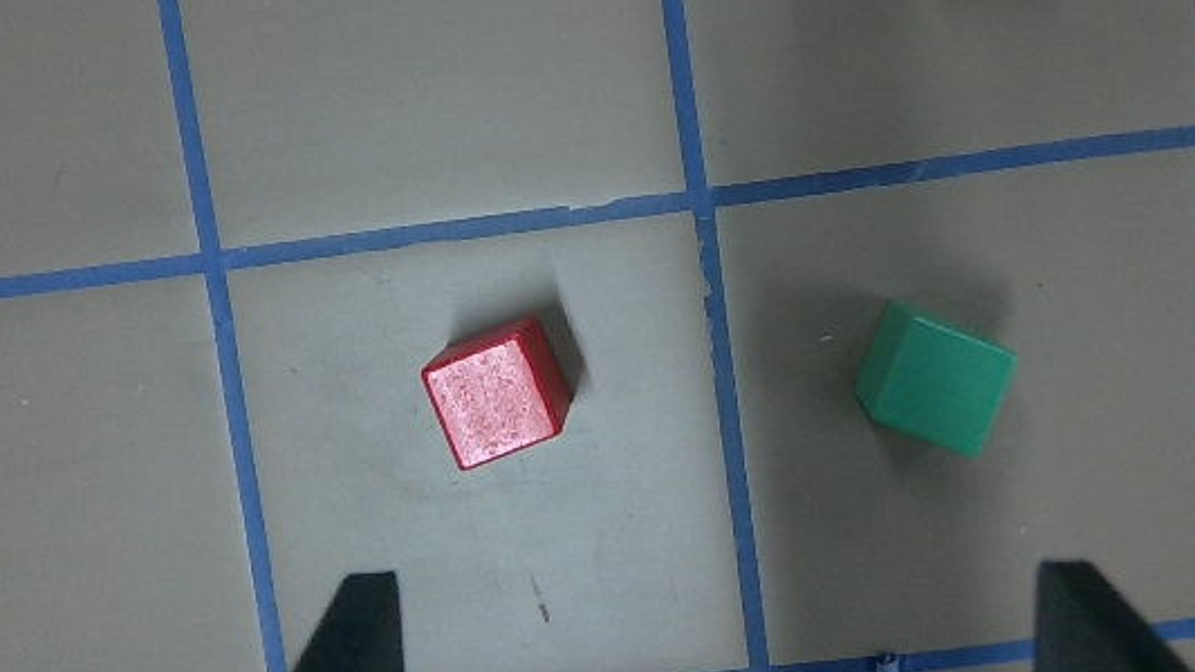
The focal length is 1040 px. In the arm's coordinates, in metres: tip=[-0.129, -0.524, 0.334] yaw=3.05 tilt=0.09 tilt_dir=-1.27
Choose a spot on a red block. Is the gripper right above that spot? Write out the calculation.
Red block: at (501, 393)
Going straight down, the gripper lands at: (685, 312)
Error right in the image ≈ -0.083 m
Error up in the image ≈ -0.029 m
Image right, in the arm's axes = (cos(yaw), sin(yaw)) = (cos(3.05), sin(3.05)) = (-0.996, 0.091)
Image up, in the arm's axes = (-sin(yaw), cos(yaw)) = (-0.091, -0.996)
Move = error right × image right + error up × image up = -0.083 × (-0.996, 0.091) + (-0.029) × (-0.091, -0.996) = (0.085, 0.021) m
Target = tip + move = (-0.129, -0.524) + (0.085, 0.021) = (-0.044, -0.503) m
Distance to move = √(0.085² + 0.021²) = 0.088 m
Lined up (within 0.02 m)? 0.088 ≥ 0.02, so no
